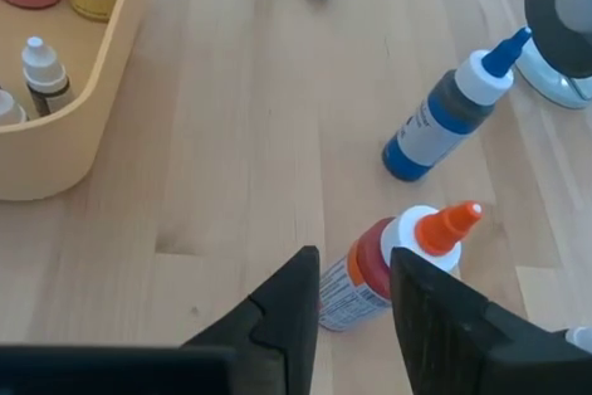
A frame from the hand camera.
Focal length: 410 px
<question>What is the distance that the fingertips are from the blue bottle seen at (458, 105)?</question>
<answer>about 5.8 in</answer>
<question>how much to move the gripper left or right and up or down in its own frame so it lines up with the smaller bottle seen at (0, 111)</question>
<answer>left: 5.6 in / up: 1.3 in</answer>
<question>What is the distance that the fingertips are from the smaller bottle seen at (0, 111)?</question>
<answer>about 6.4 in</answer>
